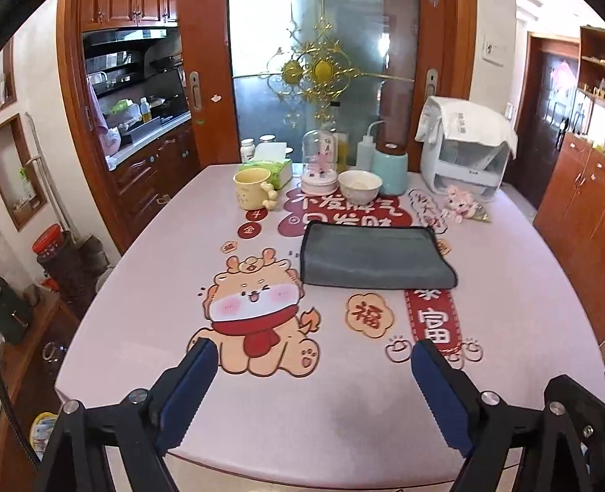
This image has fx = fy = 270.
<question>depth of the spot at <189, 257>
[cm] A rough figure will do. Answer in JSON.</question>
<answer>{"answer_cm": 54}</answer>
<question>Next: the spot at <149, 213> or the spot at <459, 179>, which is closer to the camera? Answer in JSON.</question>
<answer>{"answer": "spot at <459, 179>"}</answer>
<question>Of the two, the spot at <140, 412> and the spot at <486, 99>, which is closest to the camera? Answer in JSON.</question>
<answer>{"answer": "spot at <140, 412>"}</answer>
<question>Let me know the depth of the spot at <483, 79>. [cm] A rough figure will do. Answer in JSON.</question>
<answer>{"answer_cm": 60}</answer>
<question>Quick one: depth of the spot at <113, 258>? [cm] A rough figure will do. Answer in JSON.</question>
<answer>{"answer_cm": 137}</answer>
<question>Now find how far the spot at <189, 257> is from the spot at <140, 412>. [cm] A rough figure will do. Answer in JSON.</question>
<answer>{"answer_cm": 52}</answer>
